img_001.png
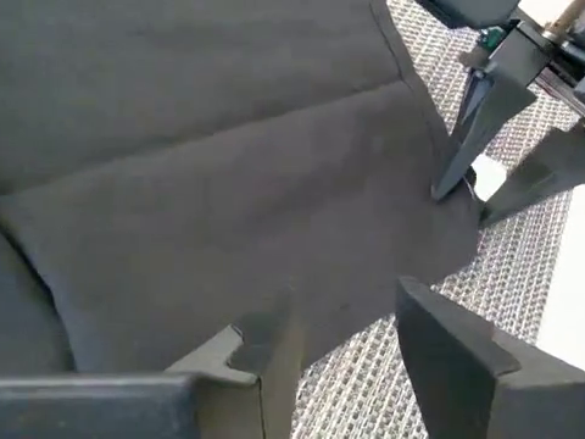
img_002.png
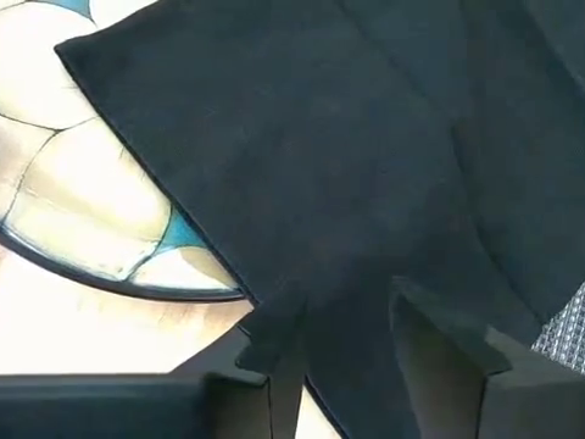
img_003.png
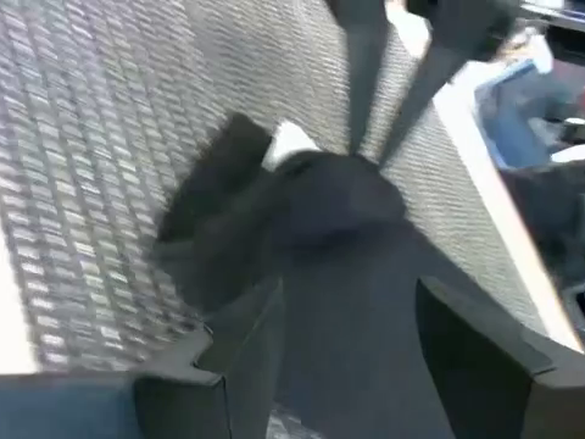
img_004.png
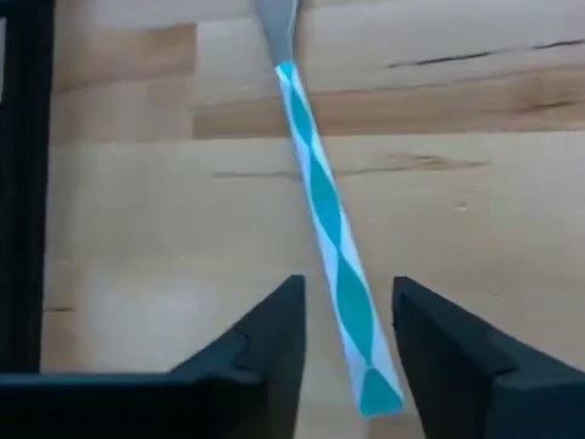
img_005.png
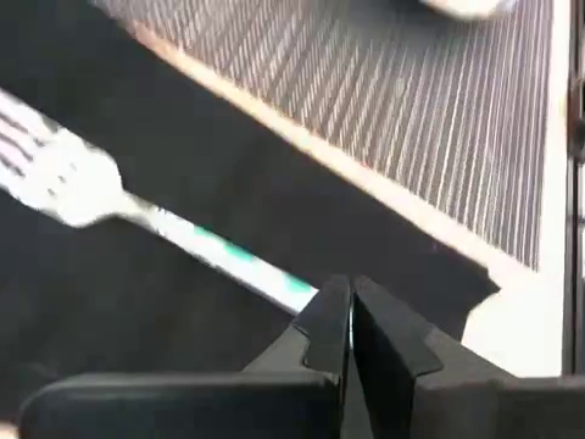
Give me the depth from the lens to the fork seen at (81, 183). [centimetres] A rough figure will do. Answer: 14 cm
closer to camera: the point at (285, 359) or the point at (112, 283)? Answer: the point at (285, 359)
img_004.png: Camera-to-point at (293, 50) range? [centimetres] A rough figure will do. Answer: 14 cm
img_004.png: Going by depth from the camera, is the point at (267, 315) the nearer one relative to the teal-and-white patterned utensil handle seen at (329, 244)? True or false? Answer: true
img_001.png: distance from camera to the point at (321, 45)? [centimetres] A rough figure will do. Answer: 22 cm
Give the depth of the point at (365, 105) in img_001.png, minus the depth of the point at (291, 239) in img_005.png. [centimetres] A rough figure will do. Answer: 5 cm
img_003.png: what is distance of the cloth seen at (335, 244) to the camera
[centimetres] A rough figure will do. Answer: 18 cm
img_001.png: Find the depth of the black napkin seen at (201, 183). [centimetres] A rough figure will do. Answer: 18 cm
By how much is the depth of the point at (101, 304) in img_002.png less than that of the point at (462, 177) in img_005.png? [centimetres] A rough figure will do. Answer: 7 cm
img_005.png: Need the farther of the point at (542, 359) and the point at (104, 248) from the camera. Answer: the point at (542, 359)
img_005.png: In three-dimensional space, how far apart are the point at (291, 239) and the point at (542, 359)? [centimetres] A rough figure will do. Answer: 18 cm
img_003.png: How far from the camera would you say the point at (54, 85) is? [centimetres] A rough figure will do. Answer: 14 cm
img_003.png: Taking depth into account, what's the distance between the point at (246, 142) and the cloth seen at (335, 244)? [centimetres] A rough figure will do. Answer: 6 cm
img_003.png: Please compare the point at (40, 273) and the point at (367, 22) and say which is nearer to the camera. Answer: the point at (40, 273)
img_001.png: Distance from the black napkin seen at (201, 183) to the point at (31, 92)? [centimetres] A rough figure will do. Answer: 8 cm
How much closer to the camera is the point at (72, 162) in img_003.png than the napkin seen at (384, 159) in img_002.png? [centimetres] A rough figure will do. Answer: 5 cm
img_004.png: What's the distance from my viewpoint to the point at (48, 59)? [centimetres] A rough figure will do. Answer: 17 cm
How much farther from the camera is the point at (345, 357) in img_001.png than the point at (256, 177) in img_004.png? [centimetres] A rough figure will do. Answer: 4 cm
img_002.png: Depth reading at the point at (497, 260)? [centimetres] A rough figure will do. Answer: 19 cm
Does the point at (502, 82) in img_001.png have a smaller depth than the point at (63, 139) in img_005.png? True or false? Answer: false
